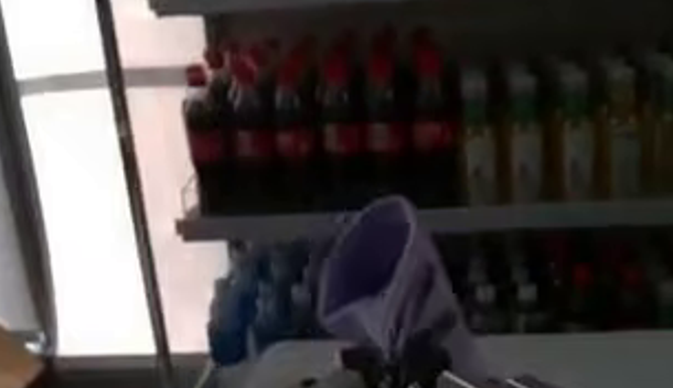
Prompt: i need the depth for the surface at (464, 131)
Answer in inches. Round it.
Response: 43

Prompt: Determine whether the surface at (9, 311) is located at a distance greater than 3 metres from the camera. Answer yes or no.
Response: no

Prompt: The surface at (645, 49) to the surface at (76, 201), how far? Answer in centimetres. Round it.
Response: 140

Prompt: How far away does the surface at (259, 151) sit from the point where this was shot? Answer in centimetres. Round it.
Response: 113

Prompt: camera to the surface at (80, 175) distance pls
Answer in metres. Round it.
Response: 1.87

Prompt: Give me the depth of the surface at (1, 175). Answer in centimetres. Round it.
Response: 189

